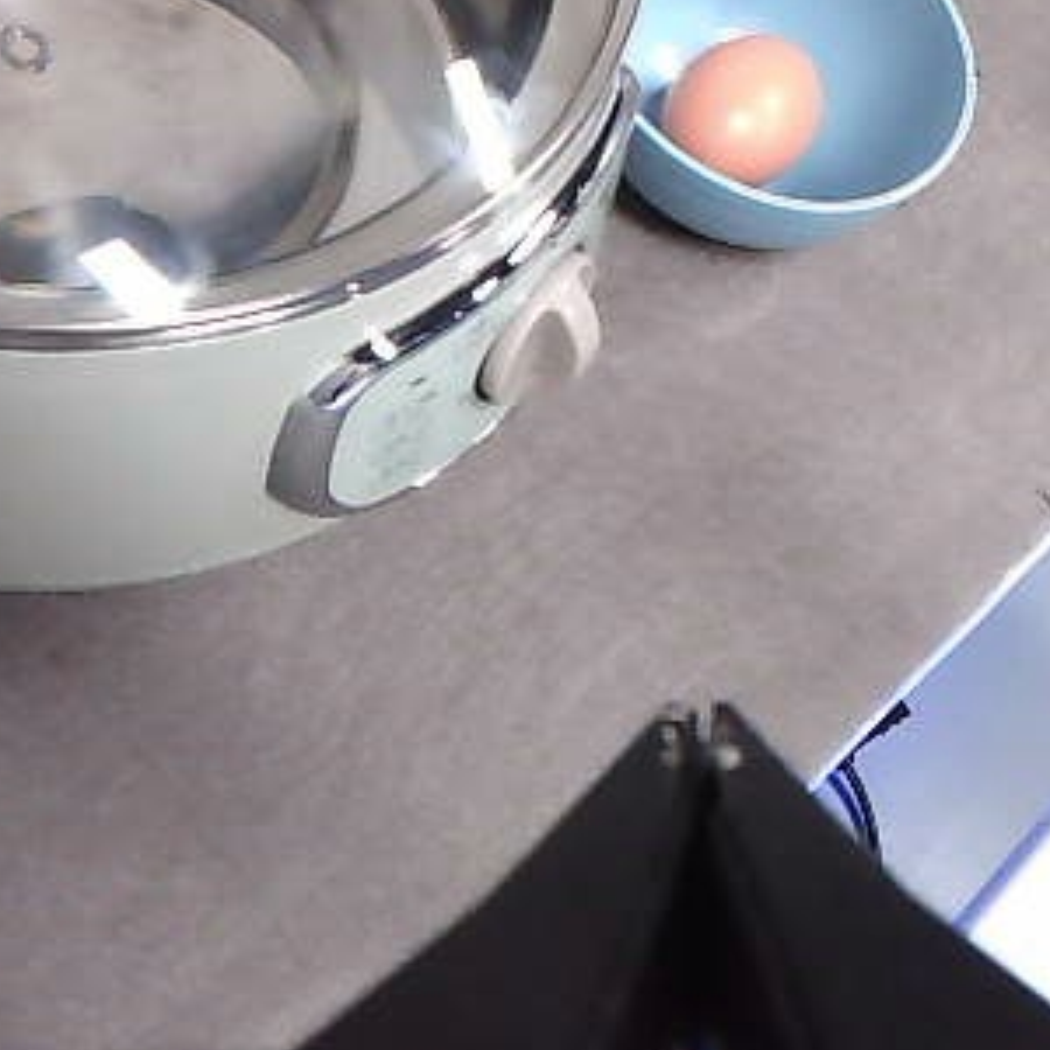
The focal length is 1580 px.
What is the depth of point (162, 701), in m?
0.38
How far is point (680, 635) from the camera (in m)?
0.42
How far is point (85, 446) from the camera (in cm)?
29.6
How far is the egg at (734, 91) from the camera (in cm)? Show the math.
True size ≈ 4.1 cm
Endpoints: (699, 56), (798, 155)
Apparent size = √((798 − 699)² + (155 − 56)²) = 140 px
Depth = focal length × true size ÷ apparent size = 1580 × 4.1 ÷ 140 = 46.3 cm
